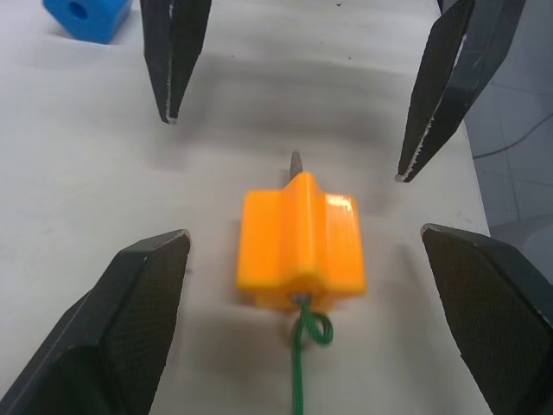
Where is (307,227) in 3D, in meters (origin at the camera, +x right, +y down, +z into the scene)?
(0.007, 0.005, 0.083)

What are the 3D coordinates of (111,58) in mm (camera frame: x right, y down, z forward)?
(-76, -67, 154)

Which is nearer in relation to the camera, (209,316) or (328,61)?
(209,316)

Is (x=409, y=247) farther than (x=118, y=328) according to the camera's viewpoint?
Yes

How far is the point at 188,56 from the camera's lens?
105mm

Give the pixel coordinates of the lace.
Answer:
(299, 380)

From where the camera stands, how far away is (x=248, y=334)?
0.097 m

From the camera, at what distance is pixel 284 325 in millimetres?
99

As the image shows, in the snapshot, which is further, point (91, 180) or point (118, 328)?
point (91, 180)

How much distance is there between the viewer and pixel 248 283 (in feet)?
0.272

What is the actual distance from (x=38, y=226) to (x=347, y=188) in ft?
0.348

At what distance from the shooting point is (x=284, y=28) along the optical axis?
175mm

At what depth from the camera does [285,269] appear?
0.269 feet

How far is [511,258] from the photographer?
0.070 m

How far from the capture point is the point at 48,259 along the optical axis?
10.4 centimetres

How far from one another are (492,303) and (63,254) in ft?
0.385

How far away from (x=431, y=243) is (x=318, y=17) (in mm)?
145

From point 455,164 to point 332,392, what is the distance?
0.325 ft
